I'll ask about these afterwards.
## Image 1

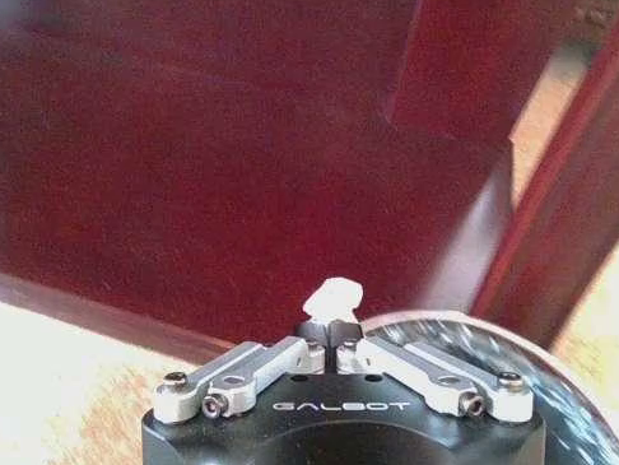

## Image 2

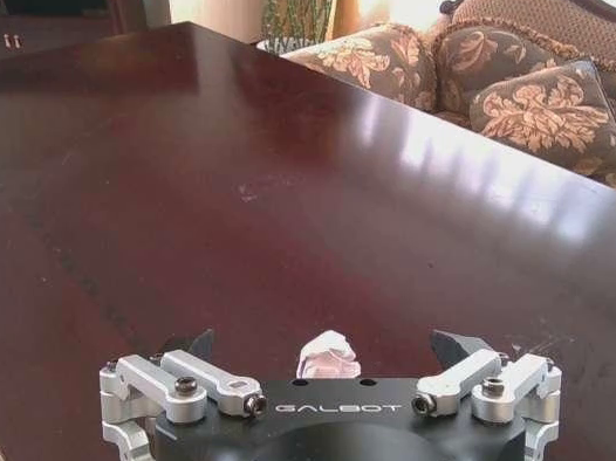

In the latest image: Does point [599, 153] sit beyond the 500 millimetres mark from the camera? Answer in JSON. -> {"result": true}
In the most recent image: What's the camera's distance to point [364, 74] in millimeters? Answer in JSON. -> {"result_mm": 1243}
